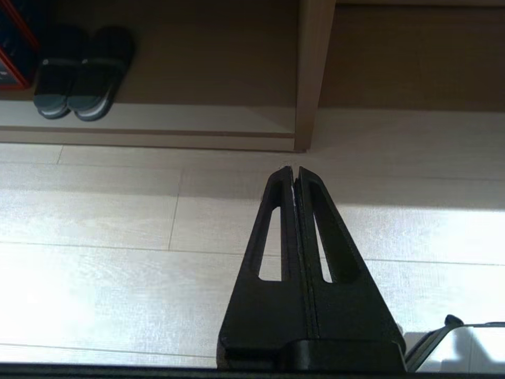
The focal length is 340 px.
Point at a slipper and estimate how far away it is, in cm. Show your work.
Pixel: (109, 50)
Opposite edges: (81, 65), (121, 81)
Span in pixels = √((121 - 81)² + (81 - 65)²) = 43 px
Actual span ≈ 9.9 cm
Depth = focal length × actual span / span in pixels = 340 × 9.9 / 43 = 78.3 cm
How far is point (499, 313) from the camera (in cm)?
64.4
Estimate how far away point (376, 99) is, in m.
0.866
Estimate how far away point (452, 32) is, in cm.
95.2
